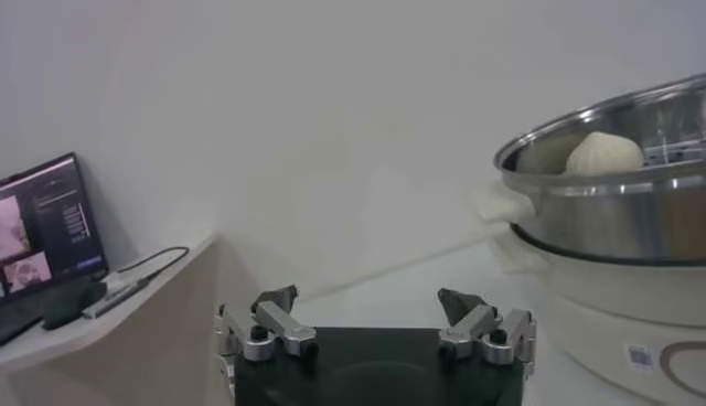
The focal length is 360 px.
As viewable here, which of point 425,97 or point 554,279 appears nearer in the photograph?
point 554,279

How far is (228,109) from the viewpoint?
2.190 feet

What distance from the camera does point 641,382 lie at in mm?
308

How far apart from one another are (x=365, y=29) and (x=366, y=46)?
0.029m

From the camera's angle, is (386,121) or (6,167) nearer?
(386,121)

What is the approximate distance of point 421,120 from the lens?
657mm

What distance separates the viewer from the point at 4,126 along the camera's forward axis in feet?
2.290

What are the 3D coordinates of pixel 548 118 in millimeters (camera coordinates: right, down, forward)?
(346, -153, 643)

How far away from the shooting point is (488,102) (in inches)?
25.27

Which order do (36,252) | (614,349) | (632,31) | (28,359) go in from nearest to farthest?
1. (614,349)
2. (28,359)
3. (632,31)
4. (36,252)

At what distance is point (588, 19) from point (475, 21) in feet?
0.599

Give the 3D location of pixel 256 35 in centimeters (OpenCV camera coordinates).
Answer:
(-17.3, -29.6, 63.4)

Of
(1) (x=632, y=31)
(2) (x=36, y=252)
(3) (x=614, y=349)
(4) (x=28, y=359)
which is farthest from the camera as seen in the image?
(2) (x=36, y=252)

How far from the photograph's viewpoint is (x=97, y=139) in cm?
69.3

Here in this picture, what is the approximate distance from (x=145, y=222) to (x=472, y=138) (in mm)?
661

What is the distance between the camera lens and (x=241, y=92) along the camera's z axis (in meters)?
0.659

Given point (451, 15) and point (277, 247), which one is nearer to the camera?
point (451, 15)

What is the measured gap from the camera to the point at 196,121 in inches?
26.61

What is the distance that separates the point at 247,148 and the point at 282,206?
0.422 feet

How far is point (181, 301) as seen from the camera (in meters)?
0.772

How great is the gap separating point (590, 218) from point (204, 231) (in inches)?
26.07

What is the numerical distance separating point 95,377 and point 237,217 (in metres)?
0.547

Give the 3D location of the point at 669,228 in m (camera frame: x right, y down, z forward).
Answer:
(0.210, 0.016, 0.240)
